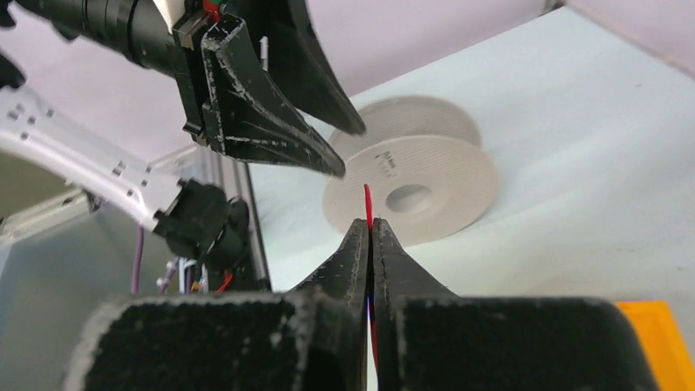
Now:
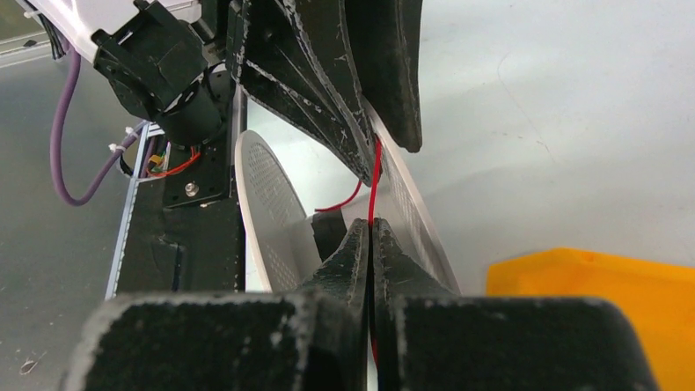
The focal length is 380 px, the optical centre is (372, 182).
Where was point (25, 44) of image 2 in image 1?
[63, 202]
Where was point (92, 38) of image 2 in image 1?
[154, 217]
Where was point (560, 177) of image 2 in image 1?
[505, 243]
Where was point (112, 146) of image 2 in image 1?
[158, 281]
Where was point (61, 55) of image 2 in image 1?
[95, 208]
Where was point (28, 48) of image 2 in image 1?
[67, 206]
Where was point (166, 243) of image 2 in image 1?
hidden
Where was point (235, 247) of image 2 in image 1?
hidden
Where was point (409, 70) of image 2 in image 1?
moved
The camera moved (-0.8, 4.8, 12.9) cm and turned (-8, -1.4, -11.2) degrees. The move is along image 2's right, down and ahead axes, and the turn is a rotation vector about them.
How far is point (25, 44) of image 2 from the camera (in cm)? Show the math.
Same point in image 1: (63, 202)
Lens distortion: small
With the camera's turn undone = (63, 202) rotated by (8, 1.4, 11.2) degrees = (81, 90)
Disparity in x = 81 − 25 = 56 px
Pixels from centre = 81 − 372 = -291 px
Depth = (focal length × move right − pixels from centre × move ahead) ÷ disparity = (380 × (-0.8) − (-291) × 12.9) ÷ 56 = (-304 − (-3753.9)) ÷ 56 = 3449.9 ÷ 56 = 61.6 cm
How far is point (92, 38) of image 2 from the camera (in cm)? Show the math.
Same point in image 1: (154, 217)
Lens distortion: small
With the camera's turn undone = (154, 217) rotated by (8, 1.4, 11.2) degrees = (168, 122)
Disparity in y = 122 − 38 = 84 px
Pixels from centre = 122 − 182 = -60 px
Depth = (focal length × move down − pixels from centre × move ahead) ÷ disparity = (380 × 4.8 − (-60) × 12.9) ÷ 84 = (1824 − (-774)) ÷ 84 = 2598 ÷ 84 = 30.9 cm
